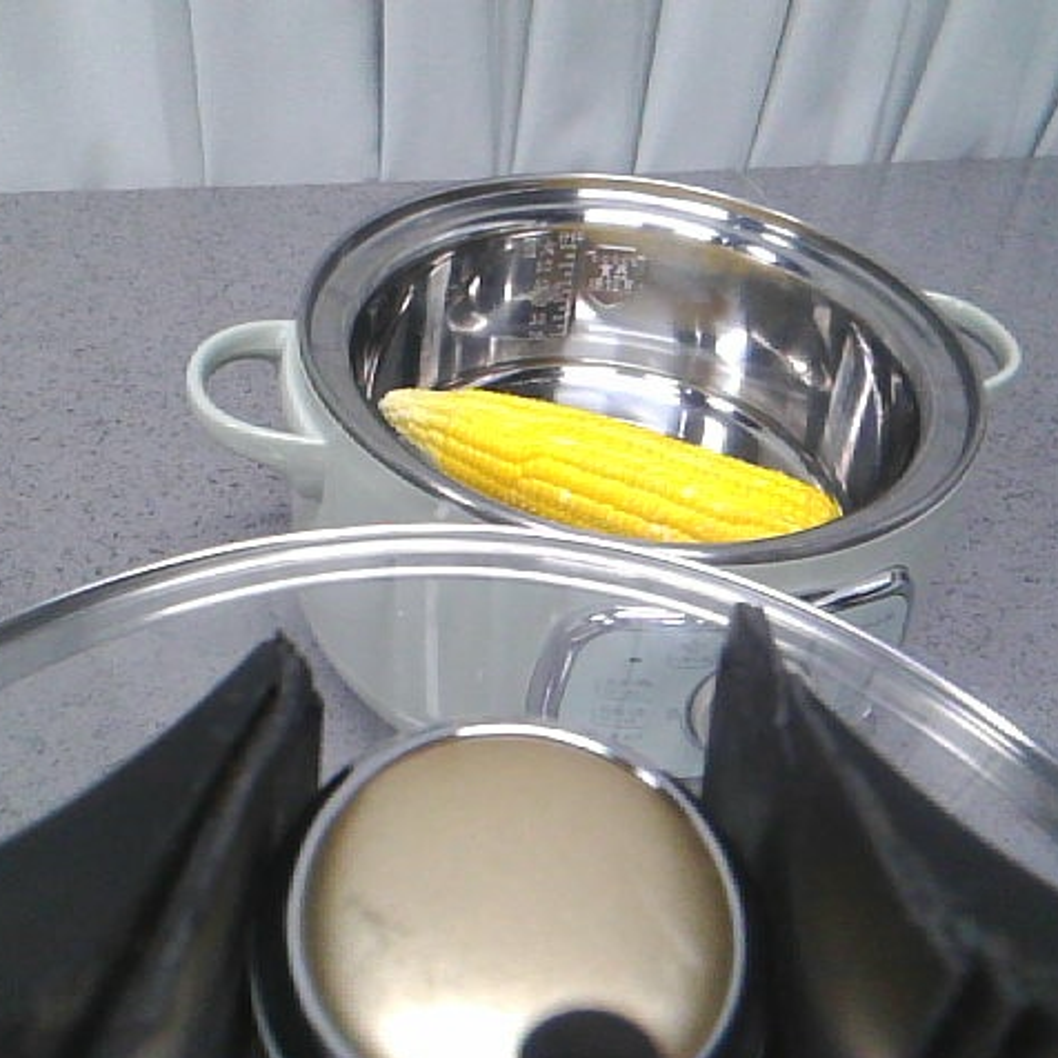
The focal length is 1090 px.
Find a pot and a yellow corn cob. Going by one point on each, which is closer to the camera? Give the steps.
Pot: pixel (685, 312), depth ≈ 47.5 cm
Yellow corn cob: pixel (567, 465), depth ≈ 39.5 cm
Depths: 39.5 < 47.5
Closer: yellow corn cob
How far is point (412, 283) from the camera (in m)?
0.414
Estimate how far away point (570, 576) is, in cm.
20.7
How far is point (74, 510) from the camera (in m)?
0.479
